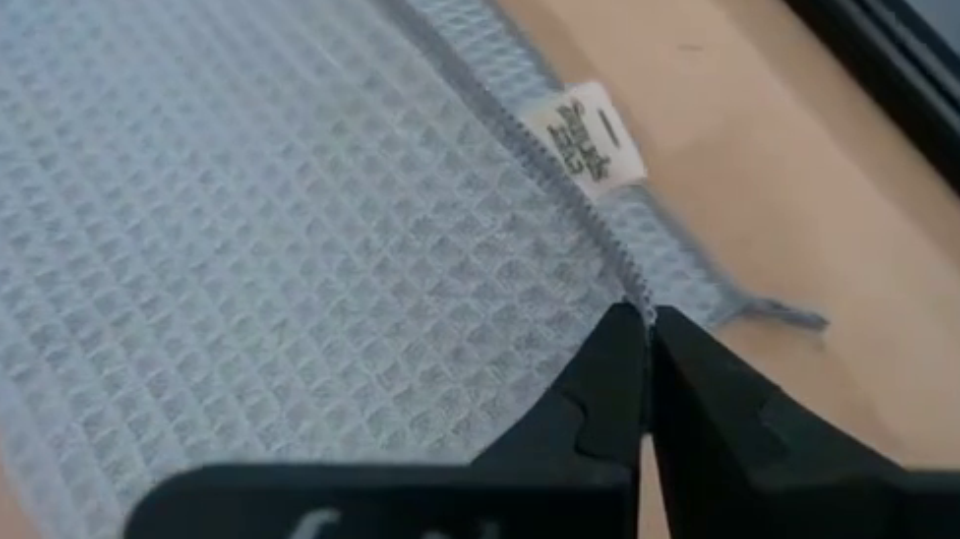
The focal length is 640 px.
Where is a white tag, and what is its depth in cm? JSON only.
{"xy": [581, 136], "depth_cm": 23.6}
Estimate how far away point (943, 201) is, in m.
0.262
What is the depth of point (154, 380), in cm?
17.3
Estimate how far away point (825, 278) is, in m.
0.235
